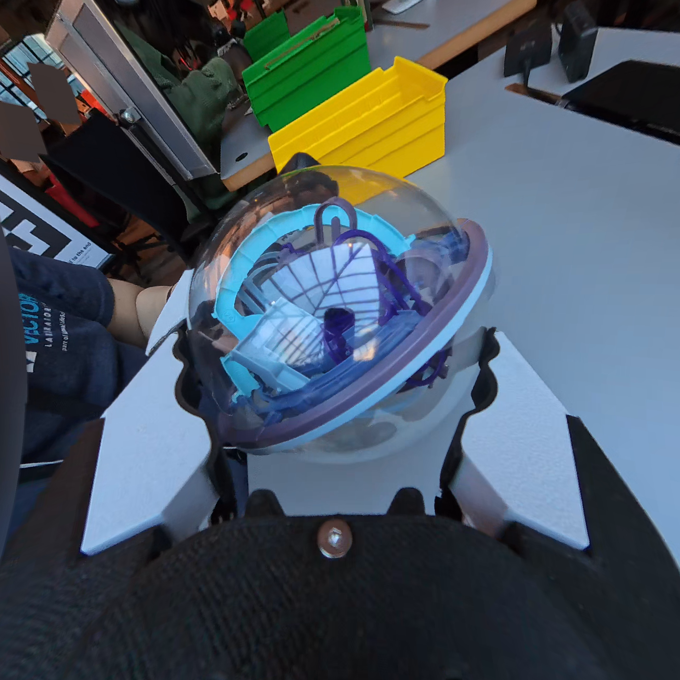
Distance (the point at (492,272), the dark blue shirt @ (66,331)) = 0.499 meters.
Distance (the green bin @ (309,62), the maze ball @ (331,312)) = 0.771 meters.
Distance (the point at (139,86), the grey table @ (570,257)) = 0.791 meters.
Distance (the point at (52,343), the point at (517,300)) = 0.505 meters.
